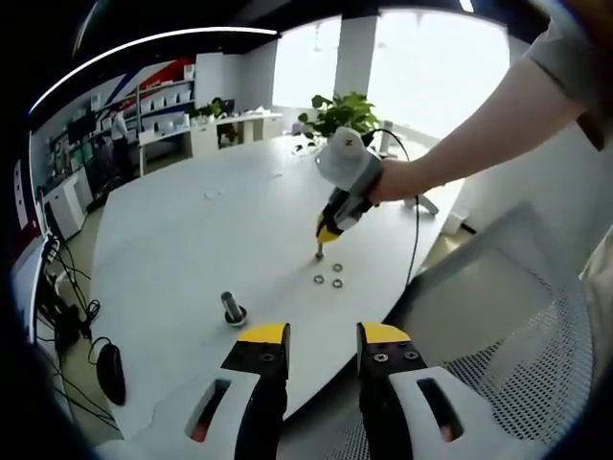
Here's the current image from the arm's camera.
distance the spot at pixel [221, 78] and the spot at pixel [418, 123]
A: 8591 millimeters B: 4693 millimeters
B
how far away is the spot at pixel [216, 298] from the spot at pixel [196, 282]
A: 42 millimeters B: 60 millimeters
B
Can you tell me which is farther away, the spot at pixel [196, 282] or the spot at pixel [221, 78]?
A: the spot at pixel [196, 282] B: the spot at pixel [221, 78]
B
